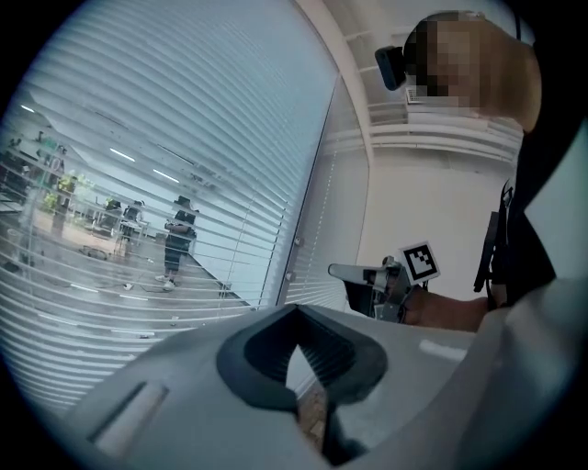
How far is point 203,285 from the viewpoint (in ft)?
0.738

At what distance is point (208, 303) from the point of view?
0.232 m

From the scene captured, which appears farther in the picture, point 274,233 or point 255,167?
point 274,233

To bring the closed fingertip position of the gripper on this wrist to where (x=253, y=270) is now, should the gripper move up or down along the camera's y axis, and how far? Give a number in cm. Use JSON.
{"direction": "down", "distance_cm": 3.5}

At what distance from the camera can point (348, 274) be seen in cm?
23.8

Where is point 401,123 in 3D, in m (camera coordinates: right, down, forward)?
(1.445, -1.512, 1.304)

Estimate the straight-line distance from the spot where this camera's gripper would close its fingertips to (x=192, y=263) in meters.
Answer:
0.212

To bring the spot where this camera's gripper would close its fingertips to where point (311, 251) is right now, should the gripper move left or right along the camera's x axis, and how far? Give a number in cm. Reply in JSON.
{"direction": "right", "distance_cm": 5.7}

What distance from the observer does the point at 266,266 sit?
35.9cm

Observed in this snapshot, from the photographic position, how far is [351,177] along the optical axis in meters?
0.905

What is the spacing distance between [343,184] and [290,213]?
0.523m

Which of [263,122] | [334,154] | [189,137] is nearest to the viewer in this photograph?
[189,137]

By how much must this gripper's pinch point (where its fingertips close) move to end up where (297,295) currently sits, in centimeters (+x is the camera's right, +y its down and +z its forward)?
(-0.2, 17.6, 38.5)

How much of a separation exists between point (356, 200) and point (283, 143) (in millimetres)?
907

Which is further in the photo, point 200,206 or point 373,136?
point 373,136

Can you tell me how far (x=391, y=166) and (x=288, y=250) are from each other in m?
2.123

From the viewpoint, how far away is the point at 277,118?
31.0 cm

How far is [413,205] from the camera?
4.489ft

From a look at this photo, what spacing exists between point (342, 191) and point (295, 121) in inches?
19.40

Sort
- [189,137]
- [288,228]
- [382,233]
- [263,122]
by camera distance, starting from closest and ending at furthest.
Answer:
[189,137] → [263,122] → [288,228] → [382,233]

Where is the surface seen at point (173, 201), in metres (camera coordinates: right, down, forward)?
(-0.187, -0.050, 0.169)

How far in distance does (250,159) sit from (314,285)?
0.559 metres

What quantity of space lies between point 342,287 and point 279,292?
2.674 ft

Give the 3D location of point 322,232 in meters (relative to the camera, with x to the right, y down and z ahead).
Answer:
(0.122, -0.007, 0.613)

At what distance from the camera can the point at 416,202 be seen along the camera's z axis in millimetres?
1361

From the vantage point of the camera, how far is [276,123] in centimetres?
31.2
